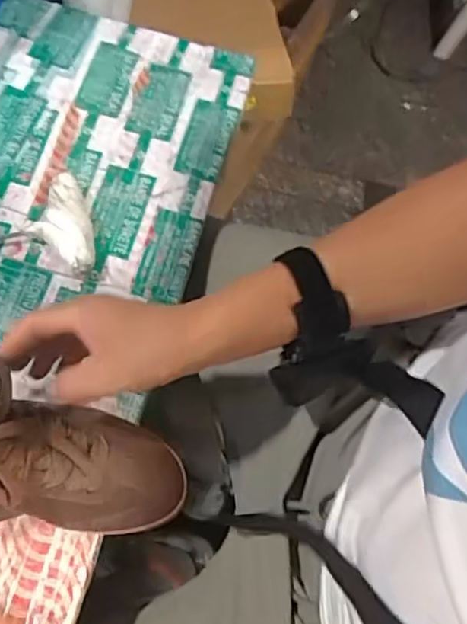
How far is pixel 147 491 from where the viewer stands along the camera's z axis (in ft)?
1.523

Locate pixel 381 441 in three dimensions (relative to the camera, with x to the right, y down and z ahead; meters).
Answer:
(0.090, 0.087, 0.427)

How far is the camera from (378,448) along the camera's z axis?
426 millimetres

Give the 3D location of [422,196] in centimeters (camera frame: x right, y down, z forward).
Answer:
(11.4, -7.3, 43.4)

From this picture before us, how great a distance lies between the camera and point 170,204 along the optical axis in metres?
0.648

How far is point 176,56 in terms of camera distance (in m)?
0.736

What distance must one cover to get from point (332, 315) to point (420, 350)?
0.325 ft

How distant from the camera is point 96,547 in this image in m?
0.484

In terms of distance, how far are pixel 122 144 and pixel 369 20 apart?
4.194ft

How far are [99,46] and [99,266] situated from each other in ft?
0.978

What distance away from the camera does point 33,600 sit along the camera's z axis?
45.2 centimetres

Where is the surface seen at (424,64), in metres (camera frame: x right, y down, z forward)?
(0.494, -0.685, 1.890)

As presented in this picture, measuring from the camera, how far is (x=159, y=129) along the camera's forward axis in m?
0.686

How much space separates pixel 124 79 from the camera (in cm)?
71.2

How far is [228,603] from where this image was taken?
0.480 m
